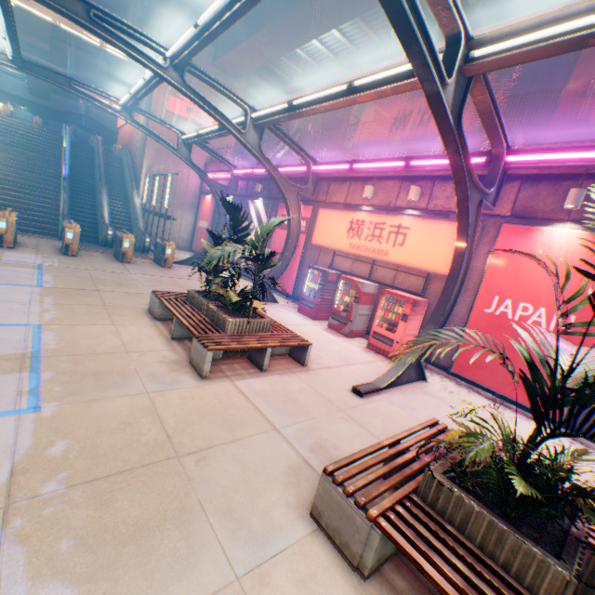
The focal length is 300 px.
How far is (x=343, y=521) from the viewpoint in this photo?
114 inches

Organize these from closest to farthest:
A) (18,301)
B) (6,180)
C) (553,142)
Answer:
(18,301) < (553,142) < (6,180)

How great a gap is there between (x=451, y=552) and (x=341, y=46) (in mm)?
24675

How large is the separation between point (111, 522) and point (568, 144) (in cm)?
1103

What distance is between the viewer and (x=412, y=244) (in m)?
9.77

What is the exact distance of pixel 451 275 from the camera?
7680 mm

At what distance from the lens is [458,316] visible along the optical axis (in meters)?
8.82

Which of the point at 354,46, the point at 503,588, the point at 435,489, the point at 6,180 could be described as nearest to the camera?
the point at 503,588

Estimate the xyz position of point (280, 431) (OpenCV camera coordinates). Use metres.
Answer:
(-0.26, 2.05, 4.53)

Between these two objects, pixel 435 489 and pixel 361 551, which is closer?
pixel 361 551

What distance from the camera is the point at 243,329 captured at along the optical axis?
6617 millimetres

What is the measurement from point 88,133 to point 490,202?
84938mm

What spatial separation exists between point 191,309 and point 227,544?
5.43 m

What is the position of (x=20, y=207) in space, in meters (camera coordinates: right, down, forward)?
(-14.99, -4.86, 16.12)

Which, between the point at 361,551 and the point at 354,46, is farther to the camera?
the point at 354,46

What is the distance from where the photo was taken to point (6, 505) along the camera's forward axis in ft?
8.61

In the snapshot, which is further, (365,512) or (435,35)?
(435,35)

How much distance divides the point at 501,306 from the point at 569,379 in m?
5.90

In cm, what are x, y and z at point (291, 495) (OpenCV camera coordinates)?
(-7, 229, 345)

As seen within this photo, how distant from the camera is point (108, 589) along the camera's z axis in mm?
2227

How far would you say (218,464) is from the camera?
143 inches

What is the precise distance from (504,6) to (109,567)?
67.3 ft

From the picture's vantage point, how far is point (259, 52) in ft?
62.3
